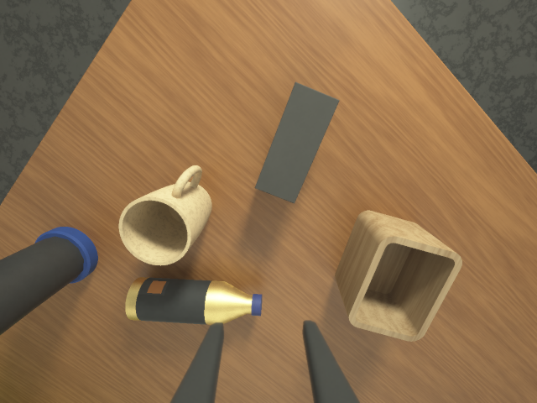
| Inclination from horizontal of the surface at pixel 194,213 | 89° |
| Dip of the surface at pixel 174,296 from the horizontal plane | 46° |
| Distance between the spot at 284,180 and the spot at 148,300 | 26 centimetres |
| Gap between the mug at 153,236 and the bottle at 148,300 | 7 centimetres |
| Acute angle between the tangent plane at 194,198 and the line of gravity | 3° |
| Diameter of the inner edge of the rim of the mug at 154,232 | 7 centimetres |
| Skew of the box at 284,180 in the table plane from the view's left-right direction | 69° |
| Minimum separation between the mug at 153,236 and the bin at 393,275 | 20 centimetres |
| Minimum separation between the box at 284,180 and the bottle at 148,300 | 16 centimetres |
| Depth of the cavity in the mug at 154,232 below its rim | 10 centimetres |
